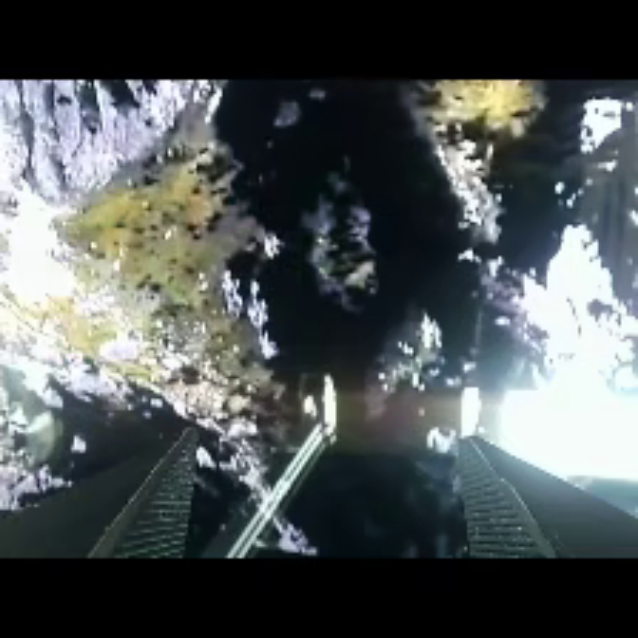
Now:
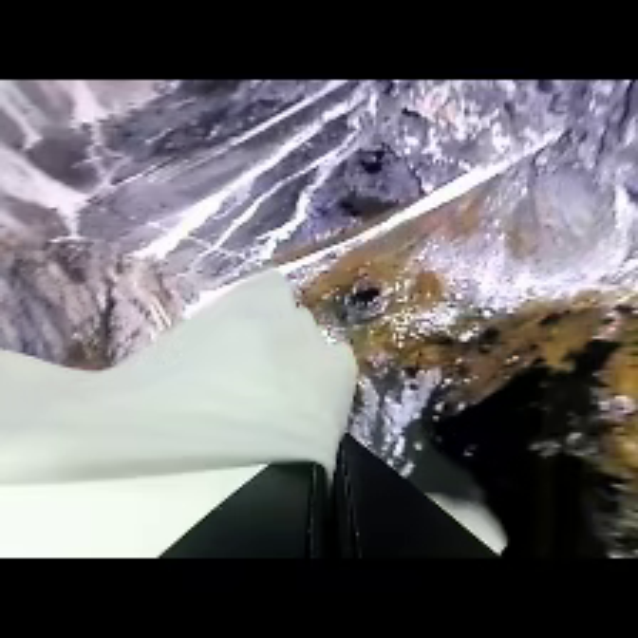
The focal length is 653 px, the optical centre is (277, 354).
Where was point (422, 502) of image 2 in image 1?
on the gripper
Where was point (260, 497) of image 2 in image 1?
on the gripper
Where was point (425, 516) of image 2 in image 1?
on the gripper
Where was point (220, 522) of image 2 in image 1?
on the gripper
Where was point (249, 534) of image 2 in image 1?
on the gripper
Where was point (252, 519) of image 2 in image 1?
on the gripper
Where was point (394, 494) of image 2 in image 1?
on the gripper
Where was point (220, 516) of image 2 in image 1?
on the gripper
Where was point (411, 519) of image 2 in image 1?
on the gripper
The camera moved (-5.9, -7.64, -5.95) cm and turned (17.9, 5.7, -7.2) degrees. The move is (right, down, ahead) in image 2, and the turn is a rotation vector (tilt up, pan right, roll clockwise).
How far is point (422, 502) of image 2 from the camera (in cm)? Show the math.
In image 1: it moves with the camera, so can't triangulate
Depth ≈ 12.0 cm
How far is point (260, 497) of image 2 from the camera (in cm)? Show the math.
In image 1: it moves with the camera, so can't triangulate
Depth ≈ 12.3 cm
